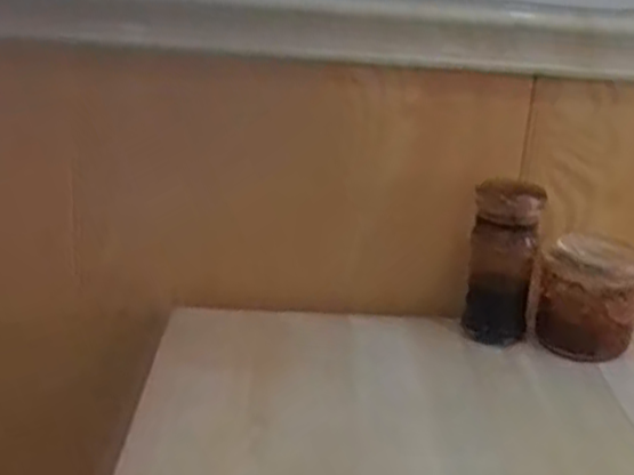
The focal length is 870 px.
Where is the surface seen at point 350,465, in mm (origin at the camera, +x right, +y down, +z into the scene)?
(22, 149, 571)

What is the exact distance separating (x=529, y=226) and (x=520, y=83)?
0.423ft

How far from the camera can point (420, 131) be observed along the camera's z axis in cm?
76.7

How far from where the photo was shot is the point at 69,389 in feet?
2.677

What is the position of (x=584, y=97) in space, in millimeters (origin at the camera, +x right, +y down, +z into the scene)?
(236, -124, 762)

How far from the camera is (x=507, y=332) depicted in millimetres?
759

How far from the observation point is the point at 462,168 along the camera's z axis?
0.787 metres

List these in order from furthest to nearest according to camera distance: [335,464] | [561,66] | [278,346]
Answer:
1. [561,66]
2. [278,346]
3. [335,464]

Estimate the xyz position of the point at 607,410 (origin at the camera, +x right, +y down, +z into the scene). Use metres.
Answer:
(0.225, 0.134, 0.667)

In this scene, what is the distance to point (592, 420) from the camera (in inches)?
25.82

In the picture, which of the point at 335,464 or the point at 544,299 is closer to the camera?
the point at 335,464

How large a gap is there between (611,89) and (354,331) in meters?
0.313

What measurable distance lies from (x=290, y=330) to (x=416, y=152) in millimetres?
204

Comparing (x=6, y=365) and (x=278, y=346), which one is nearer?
(x=278, y=346)

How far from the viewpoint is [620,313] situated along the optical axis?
71.7 centimetres

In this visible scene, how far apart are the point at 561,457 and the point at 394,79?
1.126ft

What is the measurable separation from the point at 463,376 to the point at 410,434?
0.282 ft

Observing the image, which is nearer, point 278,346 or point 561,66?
point 278,346

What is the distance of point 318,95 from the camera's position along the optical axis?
2.456ft

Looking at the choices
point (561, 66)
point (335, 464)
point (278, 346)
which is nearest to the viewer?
point (335, 464)

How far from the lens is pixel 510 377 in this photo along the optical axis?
27.27 inches

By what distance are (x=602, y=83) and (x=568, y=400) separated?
280mm

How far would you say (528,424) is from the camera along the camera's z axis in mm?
640
